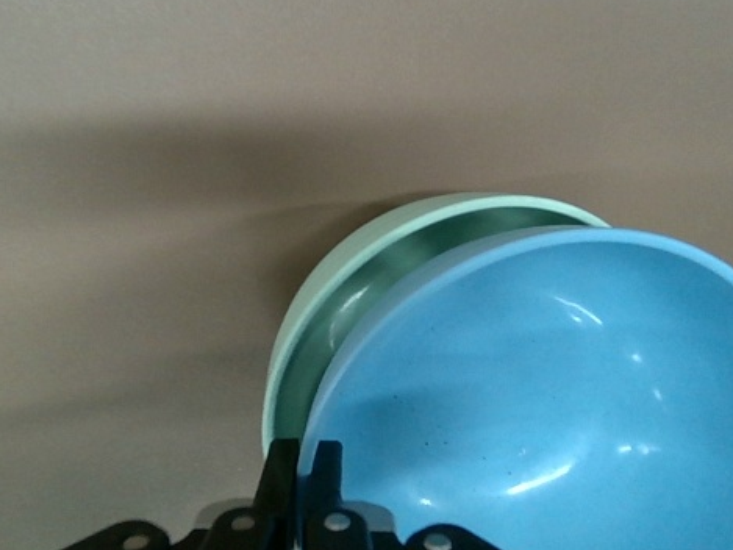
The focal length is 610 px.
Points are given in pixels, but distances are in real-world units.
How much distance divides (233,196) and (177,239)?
2.4 centimetres

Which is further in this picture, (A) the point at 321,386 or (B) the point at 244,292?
(B) the point at 244,292

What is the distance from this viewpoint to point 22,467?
0.215m

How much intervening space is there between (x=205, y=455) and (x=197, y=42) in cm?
15.2

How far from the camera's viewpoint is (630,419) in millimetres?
178

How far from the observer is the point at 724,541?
0.513 feet

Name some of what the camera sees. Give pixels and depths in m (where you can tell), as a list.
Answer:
- blue bowl (572, 405): 0.184 m
- green bowl (352, 278)

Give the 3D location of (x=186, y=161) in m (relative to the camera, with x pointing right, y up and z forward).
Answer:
(-0.058, 0.037, 0.192)

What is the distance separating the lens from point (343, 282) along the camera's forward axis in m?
0.197

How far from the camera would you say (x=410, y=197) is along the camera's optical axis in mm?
221

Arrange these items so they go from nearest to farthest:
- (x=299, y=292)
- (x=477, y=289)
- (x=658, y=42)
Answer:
(x=477, y=289), (x=299, y=292), (x=658, y=42)

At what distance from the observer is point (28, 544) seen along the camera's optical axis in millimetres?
227

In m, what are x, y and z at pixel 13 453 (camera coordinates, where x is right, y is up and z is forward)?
(-0.126, -0.064, 0.211)

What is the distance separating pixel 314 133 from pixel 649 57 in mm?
132

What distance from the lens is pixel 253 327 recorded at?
22.2 cm

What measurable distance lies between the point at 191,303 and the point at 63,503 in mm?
93

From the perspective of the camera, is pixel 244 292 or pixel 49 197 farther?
pixel 244 292

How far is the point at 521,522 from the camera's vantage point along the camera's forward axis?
0.592 ft
